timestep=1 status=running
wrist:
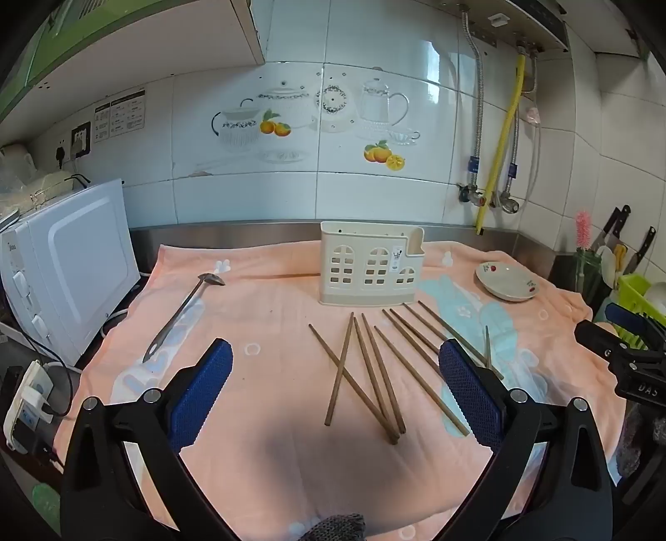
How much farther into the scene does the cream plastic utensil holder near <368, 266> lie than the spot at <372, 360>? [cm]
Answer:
Roughly 8.6 cm.
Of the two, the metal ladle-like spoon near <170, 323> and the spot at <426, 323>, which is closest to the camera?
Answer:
The metal ladle-like spoon near <170, 323>.
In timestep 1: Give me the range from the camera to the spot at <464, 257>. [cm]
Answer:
Roughly 63.4 cm.
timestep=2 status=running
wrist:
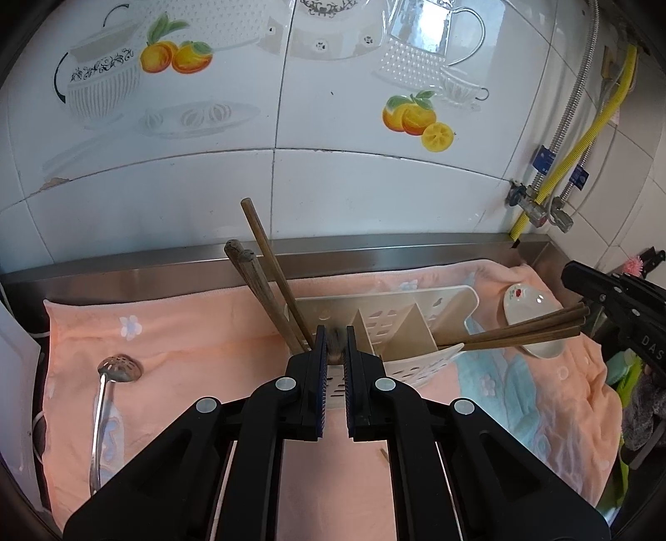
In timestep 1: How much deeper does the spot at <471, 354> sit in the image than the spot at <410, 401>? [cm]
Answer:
Roughly 7.7 cm.
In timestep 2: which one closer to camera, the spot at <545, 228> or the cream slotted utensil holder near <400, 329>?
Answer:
The cream slotted utensil holder near <400, 329>.
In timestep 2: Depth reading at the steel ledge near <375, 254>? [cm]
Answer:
Roughly 32.2 cm.
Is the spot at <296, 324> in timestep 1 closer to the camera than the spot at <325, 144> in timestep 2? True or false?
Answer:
False.
